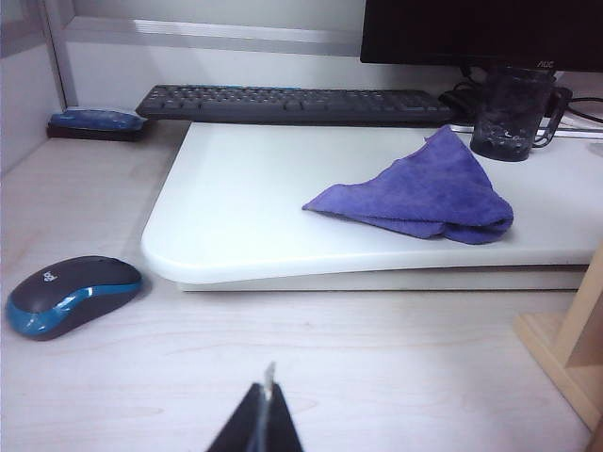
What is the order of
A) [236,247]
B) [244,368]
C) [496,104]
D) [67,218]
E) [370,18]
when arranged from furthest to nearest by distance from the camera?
1. [370,18]
2. [496,104]
3. [67,218]
4. [236,247]
5. [244,368]

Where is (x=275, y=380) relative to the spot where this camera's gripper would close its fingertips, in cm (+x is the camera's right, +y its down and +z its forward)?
(-1.4, 6.8, 20.0)

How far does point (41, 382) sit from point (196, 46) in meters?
0.55

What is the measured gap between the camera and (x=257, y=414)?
8.8cm

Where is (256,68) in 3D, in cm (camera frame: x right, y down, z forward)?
(-8.5, -25.7, 69.3)

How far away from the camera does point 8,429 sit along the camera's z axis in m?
0.25

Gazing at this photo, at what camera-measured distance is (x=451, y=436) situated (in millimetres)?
269

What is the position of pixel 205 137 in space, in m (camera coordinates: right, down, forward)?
(-0.129, -0.111, 0.534)

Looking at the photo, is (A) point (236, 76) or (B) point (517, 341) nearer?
(B) point (517, 341)

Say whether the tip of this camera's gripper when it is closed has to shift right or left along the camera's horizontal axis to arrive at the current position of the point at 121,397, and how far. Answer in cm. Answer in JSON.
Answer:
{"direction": "left", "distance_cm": 11.1}

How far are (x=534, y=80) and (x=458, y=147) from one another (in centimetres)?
13.9

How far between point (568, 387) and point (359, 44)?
57.1 cm

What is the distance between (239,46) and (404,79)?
0.28 meters

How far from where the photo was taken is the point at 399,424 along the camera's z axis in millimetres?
273

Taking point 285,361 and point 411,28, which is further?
point 411,28

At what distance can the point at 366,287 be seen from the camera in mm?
373

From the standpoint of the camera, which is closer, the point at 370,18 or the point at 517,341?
the point at 517,341

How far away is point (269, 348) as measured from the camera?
0.32 meters

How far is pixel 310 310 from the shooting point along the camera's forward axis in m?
0.36

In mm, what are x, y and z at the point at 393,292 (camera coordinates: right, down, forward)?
(75, 59, 384)

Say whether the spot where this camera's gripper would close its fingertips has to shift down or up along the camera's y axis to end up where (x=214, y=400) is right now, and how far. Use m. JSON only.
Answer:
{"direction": "down", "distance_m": 0.075}

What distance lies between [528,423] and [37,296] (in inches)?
13.60

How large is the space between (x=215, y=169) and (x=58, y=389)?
25.1 cm

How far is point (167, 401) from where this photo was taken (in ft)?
0.91

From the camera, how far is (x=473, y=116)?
60.5cm

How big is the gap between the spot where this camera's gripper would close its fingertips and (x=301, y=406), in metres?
0.20

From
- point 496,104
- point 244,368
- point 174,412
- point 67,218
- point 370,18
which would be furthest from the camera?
point 370,18
